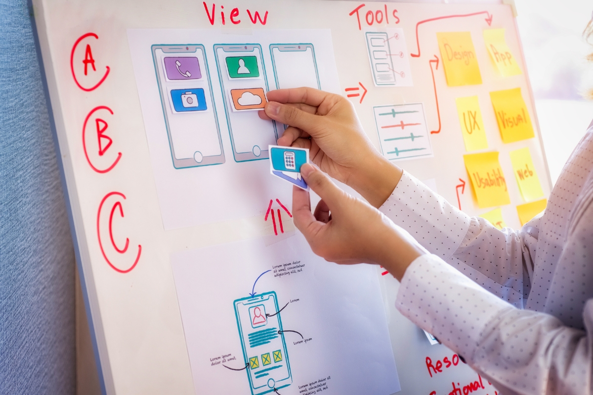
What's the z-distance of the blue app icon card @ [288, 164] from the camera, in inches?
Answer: It's roughly 19.3 inches from the lens.
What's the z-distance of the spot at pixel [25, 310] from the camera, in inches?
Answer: It's roughly 19.6 inches from the lens.
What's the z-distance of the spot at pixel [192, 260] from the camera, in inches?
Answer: It's roughly 18.8 inches from the lens.
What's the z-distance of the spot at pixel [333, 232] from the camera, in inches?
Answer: It's roughly 18.0 inches from the lens.
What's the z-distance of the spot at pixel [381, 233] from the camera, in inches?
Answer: It's roughly 17.3 inches from the lens.
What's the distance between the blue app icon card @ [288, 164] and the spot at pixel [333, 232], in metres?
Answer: About 0.081 metres, straight-line.
